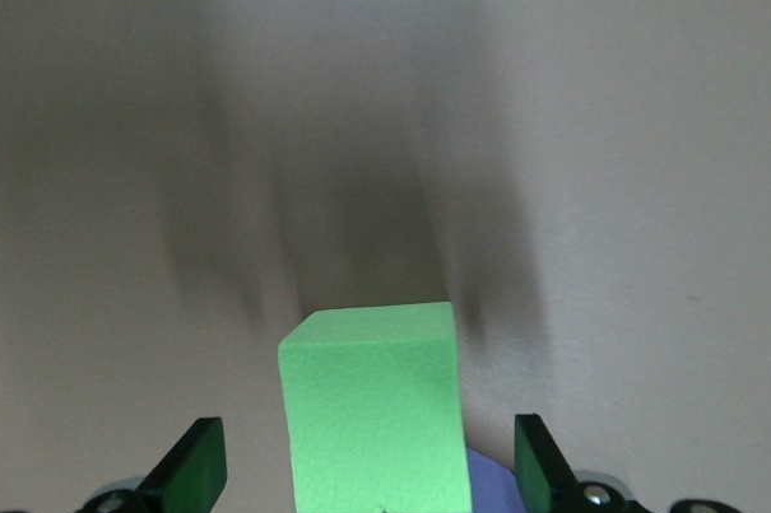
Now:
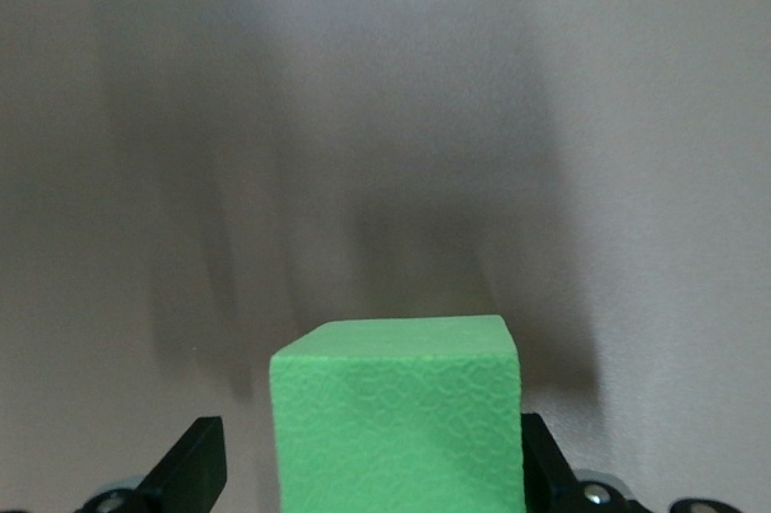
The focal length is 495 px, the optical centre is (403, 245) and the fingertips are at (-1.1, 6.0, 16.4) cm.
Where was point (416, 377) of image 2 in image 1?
[385, 354]
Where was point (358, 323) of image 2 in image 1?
[341, 312]
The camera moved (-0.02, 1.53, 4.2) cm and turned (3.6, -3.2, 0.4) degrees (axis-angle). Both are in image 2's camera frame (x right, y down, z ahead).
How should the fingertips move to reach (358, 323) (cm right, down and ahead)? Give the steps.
Same point in image 1: (341, 312)
Lens distortion: small
Corrected for the turn = (341, 312) rotated by (-3.6, 3.2, -0.4) degrees = (369, 344)
Parallax in y = 344 - 323 = 21 px
Pixels from centre = 344 - 245 = 99 px
Depth = (focal length × move down - pixels from centre × move ahead) / parallax = (495 × 1.53 - 99 × 4.2) / 21 = (757.35 - 415.8) / 21 = 341.55 / 21 = 16.3 cm
Right of the camera = (x - centre x) × depth / focal length = (358 - 403) × 16.3 / 495 = -1.5 cm
Down from the camera = (y - centre y) × depth / focal length = (323 - 245) × 16.3 / 495 = 2.6 cm
From the fingertips = (right, down, depth) - fingertips = (-1.5, 2.6, 16.3) - (-1.1, 6.0, 16.4) = (-0.4, -3.4, -0.1) cm
Between the fingers? no
